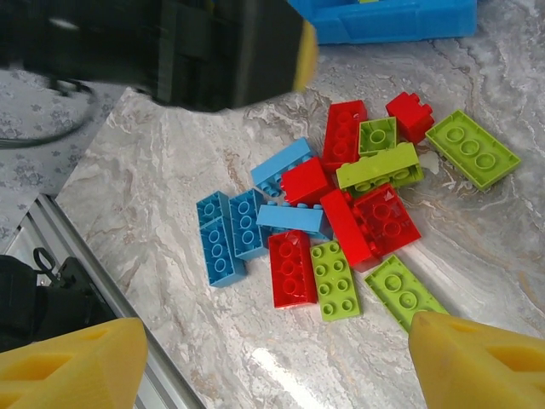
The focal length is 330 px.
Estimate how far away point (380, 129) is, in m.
0.292
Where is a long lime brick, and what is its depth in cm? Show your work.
Location: (396, 165)
Opposite edges: (339, 185), (417, 159)
Apparent span = √((417 - 339)² + (185 - 159)²) = 82 px
Physical span ≈ 6.3 cm
Distance from the camera = focal length · physical span / apparent span = 330 · 6.3 / 82 = 25.4 cm
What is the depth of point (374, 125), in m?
0.292
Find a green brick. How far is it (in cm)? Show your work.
Location: (473, 151)
Opposite edges: (443, 120), (502, 177)
Apparent span = √((502 - 443)² + (177 - 120)²) = 82 px
Physical span ≈ 6.5 cm
Distance from the camera = focal length · physical span / apparent span = 330 · 6.5 / 82 = 26.2 cm
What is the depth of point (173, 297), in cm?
37.0
